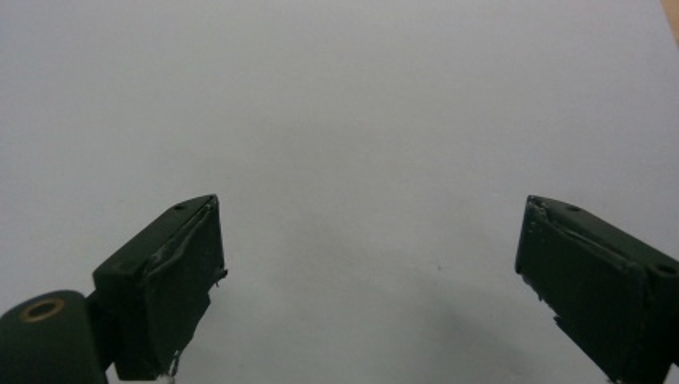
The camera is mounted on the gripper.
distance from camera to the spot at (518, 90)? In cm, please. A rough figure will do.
19 cm
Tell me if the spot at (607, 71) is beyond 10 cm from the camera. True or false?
true
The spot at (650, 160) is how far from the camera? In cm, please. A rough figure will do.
17 cm
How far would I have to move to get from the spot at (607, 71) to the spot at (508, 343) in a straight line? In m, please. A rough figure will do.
0.18 m
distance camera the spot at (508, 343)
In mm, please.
119 mm
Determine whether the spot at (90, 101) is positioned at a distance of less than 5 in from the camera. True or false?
false
